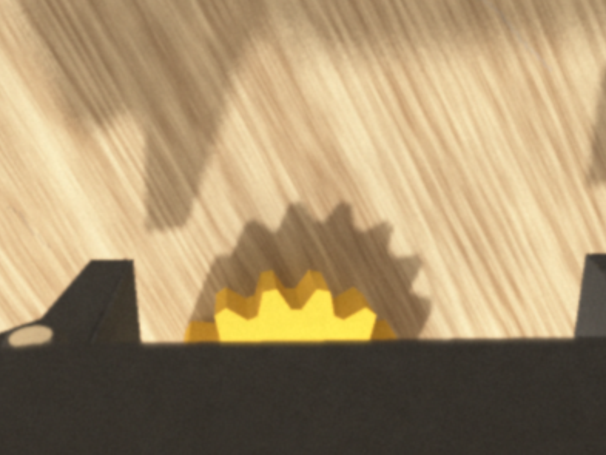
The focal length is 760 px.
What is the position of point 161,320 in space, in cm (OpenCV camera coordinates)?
(-2.5, 1.6, 13.4)

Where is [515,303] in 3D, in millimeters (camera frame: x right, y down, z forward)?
(39, 14, 140)

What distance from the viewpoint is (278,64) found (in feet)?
0.417

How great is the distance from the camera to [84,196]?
128 millimetres

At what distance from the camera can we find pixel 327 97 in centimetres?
12.9

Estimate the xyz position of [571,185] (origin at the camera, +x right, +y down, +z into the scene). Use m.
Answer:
(0.048, -0.007, 0.136)

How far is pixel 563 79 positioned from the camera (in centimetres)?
13.2

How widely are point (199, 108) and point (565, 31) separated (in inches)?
2.50

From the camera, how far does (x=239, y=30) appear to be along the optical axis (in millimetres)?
125

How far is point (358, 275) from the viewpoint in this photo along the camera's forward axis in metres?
0.136

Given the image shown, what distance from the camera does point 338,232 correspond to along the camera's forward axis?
134 mm

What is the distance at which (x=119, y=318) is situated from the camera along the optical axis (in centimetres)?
10.2

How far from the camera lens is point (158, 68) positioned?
12.5 cm

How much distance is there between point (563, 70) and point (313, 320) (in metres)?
0.061
